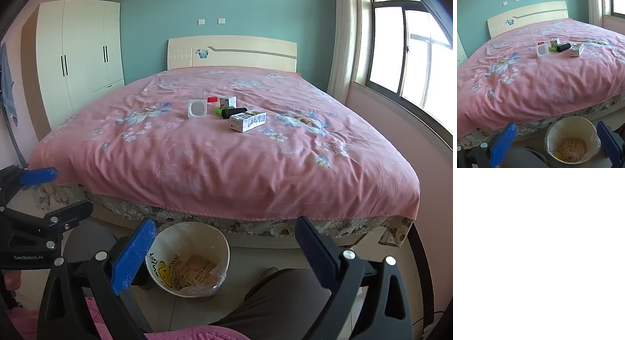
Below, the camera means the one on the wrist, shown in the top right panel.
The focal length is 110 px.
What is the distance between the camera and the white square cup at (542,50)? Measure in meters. Around 0.528 m.
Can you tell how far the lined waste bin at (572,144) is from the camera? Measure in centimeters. 61.8 cm or so.
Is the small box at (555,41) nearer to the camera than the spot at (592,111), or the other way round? The spot at (592,111) is in front.
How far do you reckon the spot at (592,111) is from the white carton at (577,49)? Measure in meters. Looks like 0.321 m.
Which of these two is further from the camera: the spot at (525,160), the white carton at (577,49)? That would be the white carton at (577,49).
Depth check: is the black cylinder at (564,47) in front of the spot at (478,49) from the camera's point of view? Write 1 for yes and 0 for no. 1
